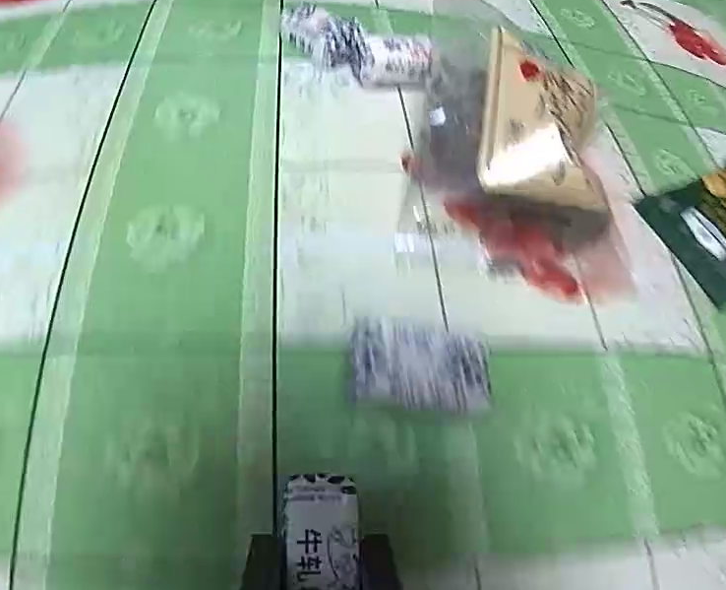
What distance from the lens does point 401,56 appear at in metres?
0.220

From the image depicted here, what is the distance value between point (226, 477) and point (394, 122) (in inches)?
5.64

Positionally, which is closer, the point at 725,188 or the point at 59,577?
the point at 59,577

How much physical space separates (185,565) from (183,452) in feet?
0.089

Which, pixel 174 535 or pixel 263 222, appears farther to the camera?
pixel 263 222

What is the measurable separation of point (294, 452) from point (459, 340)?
0.048 meters

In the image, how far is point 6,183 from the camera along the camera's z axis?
6.95 inches

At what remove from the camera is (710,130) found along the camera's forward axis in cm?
27.4

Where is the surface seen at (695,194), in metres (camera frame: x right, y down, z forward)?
(0.133, -0.045, 0.215)

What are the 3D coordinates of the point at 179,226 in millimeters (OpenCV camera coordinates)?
(-54, -21, 173)

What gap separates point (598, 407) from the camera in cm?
15.8

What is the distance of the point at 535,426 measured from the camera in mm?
152

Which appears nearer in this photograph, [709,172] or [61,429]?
[61,429]

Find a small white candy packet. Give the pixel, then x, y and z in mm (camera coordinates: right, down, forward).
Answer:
[319,571], at (-8, 53, 107)

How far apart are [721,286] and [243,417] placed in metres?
0.176

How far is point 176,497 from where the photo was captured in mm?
126

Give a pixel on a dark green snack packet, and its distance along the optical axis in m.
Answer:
(724, 217), 0.211 m

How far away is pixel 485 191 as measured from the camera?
17.6 centimetres

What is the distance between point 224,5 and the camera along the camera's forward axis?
0.858ft

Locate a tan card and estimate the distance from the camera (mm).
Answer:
[527,128], 171 mm
